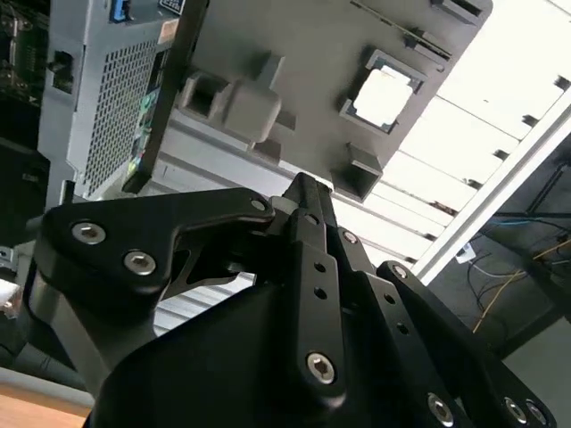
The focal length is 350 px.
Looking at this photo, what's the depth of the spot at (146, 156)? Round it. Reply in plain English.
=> Estimated at 36 centimetres.
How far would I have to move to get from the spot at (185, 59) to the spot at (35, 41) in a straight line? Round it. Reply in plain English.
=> ~13 centimetres
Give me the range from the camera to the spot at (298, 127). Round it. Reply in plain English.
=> About 35 centimetres.
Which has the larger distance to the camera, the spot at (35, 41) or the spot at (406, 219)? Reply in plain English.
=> The spot at (406, 219) sits farther back.
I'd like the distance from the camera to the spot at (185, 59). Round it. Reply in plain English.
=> I'd estimate 32 centimetres.
